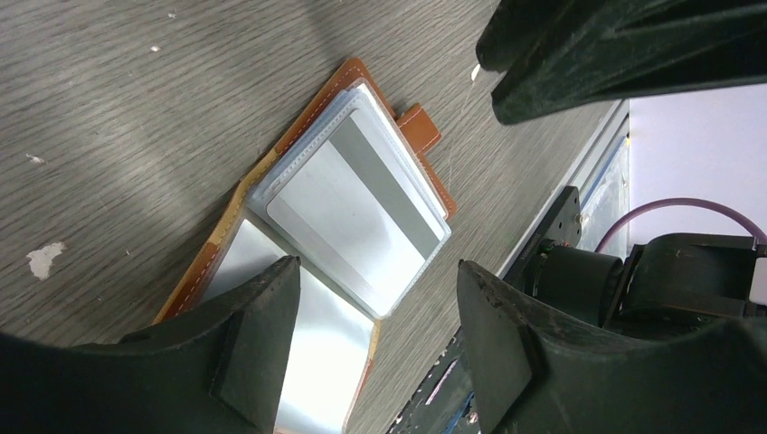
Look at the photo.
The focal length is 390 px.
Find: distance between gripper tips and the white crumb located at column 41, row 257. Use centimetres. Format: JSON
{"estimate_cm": 10.1}
